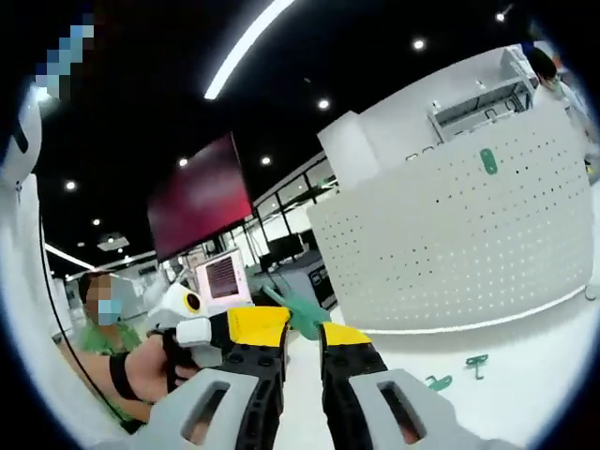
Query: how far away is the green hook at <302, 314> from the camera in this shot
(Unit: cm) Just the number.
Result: 13.7
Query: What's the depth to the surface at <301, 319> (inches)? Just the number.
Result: 5.4
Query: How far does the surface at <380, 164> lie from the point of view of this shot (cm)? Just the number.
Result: 247.3
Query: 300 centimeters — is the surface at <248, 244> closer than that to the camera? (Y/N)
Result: N
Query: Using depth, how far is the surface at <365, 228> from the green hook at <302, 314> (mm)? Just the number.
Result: 321
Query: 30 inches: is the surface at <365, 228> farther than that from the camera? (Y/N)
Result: N
